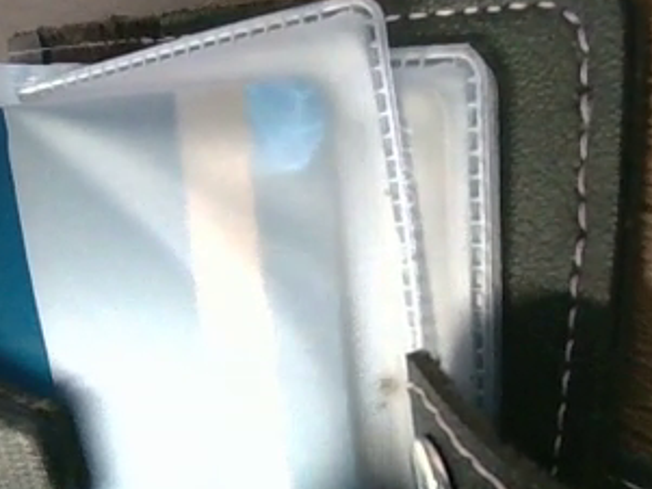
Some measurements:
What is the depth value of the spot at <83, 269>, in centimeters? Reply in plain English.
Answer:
The distance between the lens and the spot at <83, 269> is 10.3 centimeters.
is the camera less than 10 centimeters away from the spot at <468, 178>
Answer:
yes
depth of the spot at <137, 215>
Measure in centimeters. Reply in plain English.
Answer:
The depth of the spot at <137, 215> is 9.8 centimeters.
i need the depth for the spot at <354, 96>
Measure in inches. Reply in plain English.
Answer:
The depth of the spot at <354, 96> is 3.2 inches.
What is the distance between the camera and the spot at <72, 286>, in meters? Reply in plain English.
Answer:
The camera sees the spot at <72, 286> at a depth of 0.104 meters.
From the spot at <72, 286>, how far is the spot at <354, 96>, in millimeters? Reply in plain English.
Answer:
The spot at <72, 286> and the spot at <354, 96> sit about 45 millimeters from each other.
